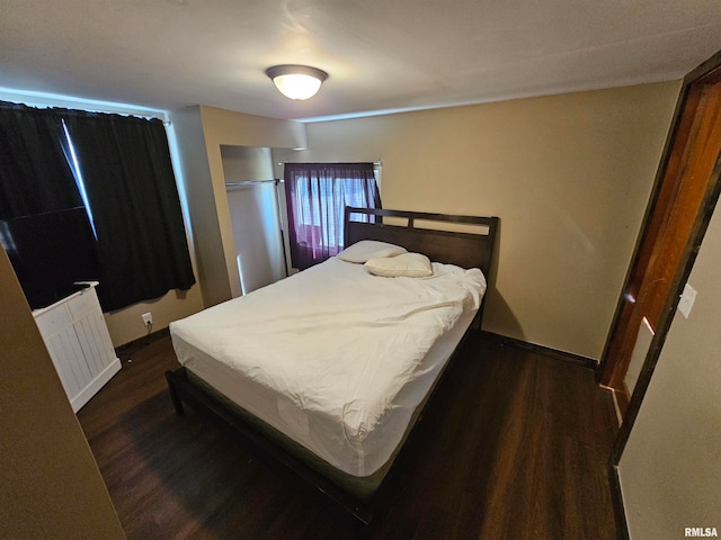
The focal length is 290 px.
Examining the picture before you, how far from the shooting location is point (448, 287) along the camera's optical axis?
7.86 feet

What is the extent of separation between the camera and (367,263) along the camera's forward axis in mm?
2797

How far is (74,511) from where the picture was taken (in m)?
0.64

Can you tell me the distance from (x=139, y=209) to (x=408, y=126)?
2684 mm

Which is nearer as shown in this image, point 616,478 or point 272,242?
point 616,478

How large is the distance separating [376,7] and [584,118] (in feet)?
6.56

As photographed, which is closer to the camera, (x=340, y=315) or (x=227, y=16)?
(x=227, y=16)

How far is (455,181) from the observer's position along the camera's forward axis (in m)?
2.80

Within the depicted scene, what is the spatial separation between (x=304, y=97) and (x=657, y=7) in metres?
1.52

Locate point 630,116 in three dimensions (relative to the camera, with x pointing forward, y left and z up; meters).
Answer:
(2.04, -1.87, 1.07)

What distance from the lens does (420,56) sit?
1.47 m

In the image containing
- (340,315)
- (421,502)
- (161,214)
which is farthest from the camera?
(161,214)

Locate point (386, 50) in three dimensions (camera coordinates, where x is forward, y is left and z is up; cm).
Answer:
(138, -12, 104)

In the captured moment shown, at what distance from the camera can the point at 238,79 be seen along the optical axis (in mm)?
1802

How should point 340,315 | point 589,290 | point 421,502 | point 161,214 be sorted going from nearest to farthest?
point 421,502
point 340,315
point 589,290
point 161,214

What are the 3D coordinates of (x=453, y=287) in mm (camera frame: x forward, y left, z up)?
(2395, -757, -142)

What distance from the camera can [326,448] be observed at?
1288mm

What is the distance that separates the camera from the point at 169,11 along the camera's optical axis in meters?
1.03

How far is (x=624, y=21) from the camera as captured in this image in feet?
3.66

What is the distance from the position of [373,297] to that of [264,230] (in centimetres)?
234

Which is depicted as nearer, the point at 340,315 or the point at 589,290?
the point at 340,315

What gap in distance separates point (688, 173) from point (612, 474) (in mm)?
1827

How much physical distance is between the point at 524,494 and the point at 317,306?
1626 millimetres
